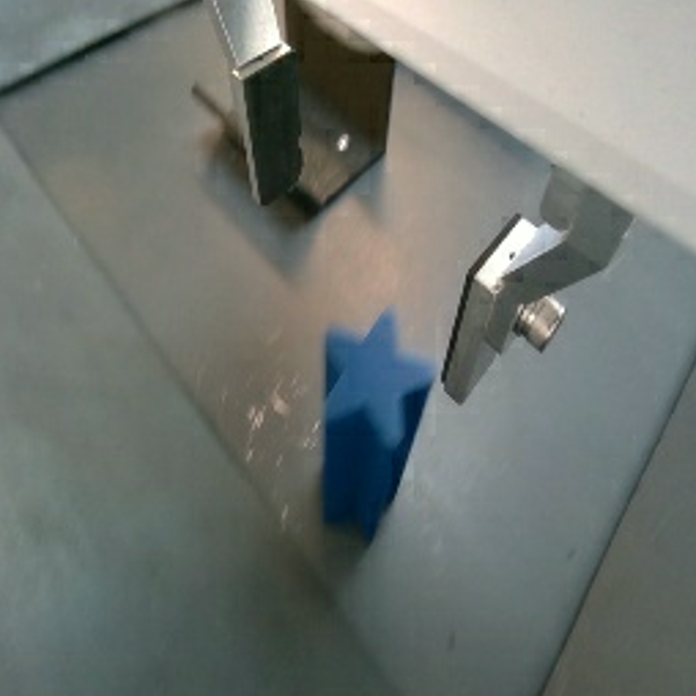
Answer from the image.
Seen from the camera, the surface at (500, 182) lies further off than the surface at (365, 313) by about 6.2 centimeters.
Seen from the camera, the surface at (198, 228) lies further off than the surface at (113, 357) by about 8.7 centimeters.
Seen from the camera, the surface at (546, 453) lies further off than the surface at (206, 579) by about 8.1 centimeters.
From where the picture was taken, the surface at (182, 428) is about 22.8 centimeters away.
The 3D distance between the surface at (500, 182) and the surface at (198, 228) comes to 24.5 centimeters.
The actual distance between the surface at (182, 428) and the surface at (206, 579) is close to 7.2 centimeters.
